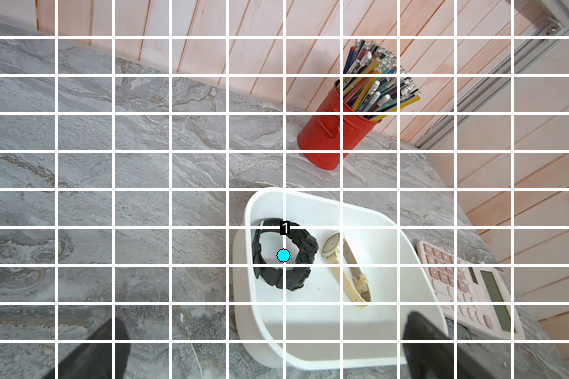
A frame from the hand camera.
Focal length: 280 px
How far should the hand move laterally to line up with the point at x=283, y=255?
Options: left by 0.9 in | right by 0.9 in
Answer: right by 0.9 in
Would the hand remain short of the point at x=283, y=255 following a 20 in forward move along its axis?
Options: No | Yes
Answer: No
